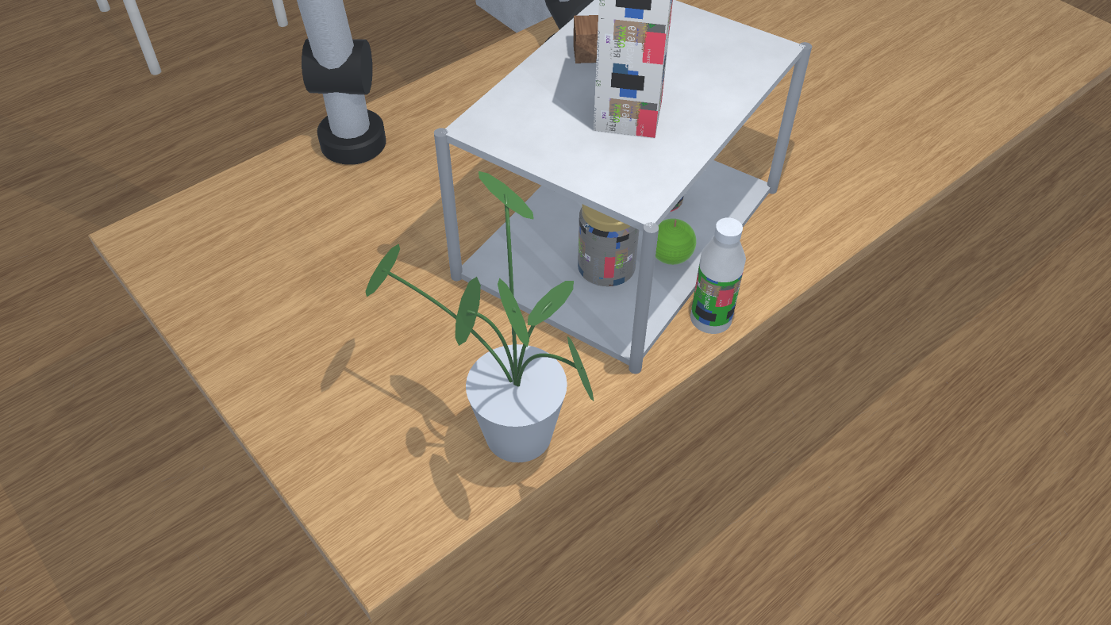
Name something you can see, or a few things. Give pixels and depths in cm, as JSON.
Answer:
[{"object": "jar", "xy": [605, 248], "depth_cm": 115.6}]

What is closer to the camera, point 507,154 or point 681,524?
point 507,154

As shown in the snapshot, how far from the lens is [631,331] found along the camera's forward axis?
1.169 metres

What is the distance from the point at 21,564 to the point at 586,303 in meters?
1.171

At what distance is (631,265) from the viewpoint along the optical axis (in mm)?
1198

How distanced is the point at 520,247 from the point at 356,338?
24.6 centimetres

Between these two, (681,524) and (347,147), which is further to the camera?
(681,524)

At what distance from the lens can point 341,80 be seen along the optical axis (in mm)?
1278

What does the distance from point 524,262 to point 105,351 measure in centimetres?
115.9

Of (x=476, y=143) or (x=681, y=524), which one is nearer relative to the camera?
(x=476, y=143)

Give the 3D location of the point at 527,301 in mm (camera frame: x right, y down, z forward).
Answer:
(-35, -13, 1199)

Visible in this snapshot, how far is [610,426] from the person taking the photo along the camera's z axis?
1.092 meters

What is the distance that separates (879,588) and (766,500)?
24.1 centimetres

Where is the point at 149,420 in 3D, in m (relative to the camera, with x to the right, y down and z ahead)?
(-0.792, 0.211, 1.862)

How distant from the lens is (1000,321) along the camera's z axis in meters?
2.032

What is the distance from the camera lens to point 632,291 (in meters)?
1.211

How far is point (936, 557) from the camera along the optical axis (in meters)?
1.682

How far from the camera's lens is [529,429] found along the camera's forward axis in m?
0.988
